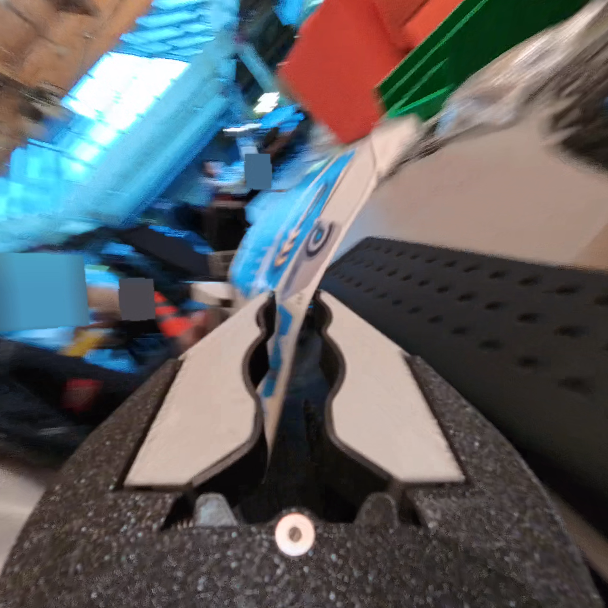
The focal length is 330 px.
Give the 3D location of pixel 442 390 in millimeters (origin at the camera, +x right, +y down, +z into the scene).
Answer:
(35, 22, 82)

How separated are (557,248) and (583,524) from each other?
17.1 centimetres

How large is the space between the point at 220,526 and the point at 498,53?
655 mm

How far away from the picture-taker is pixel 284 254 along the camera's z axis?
0.550 feet

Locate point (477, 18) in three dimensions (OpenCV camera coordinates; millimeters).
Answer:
(228, -373, 462)

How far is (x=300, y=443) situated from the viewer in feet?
0.781

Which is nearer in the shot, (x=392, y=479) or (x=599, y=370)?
(x=392, y=479)

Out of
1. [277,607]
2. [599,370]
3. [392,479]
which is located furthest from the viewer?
[599,370]

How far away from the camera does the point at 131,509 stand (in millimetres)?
56

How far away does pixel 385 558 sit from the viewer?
0.151 ft

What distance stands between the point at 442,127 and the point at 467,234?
0.271m

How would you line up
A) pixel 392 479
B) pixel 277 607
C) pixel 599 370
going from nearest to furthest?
pixel 277 607 → pixel 392 479 → pixel 599 370

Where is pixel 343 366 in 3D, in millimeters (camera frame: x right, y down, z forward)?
(11, 18, 91)

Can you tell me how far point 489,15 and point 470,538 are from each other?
0.628 m

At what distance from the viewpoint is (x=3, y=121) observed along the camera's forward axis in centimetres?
426.2

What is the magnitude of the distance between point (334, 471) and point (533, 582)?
1.48 inches

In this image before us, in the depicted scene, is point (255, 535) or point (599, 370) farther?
point (599, 370)

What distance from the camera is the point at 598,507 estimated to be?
109 millimetres

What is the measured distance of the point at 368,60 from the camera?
0.703 meters

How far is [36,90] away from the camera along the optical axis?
12.855 feet

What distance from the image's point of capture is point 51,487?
2.33 inches

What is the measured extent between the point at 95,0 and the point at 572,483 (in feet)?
19.934
